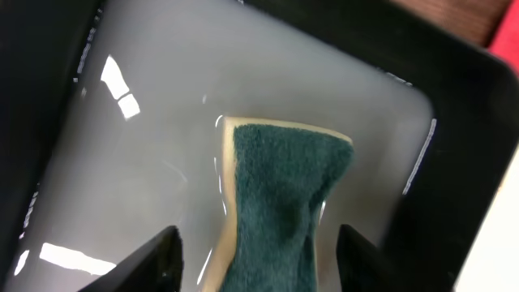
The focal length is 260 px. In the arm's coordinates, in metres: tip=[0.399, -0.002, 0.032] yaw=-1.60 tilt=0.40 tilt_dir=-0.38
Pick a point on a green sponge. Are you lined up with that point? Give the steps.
Green sponge: pixel (293, 161)
Where the gripper would land: (253, 226)
Error right in the picture: about 0.016 m
Error up in the picture: about 0.026 m
Picture right, in the arm's axes = (cos(yaw), sin(yaw)) = (cos(-1.60), sin(-1.60)) = (-0.029, -1.000)
Picture up, in the arm's axes = (-sin(yaw), cos(yaw)) = (1.000, -0.029)
Move = error right * picture right + error up * picture up = 0.016 * (-0.029, -1.000) + 0.026 * (1.000, -0.029) = (0.026, -0.017) m
Target = tip + move = (0.399, -0.002) + (0.026, -0.017) = (0.425, -0.019) m
Distance to move = sqrt(0.026^2 + (-0.017)^2) = 0.031 m
Lined up (within 0.02 m)? 0.031 >= 0.02, so no
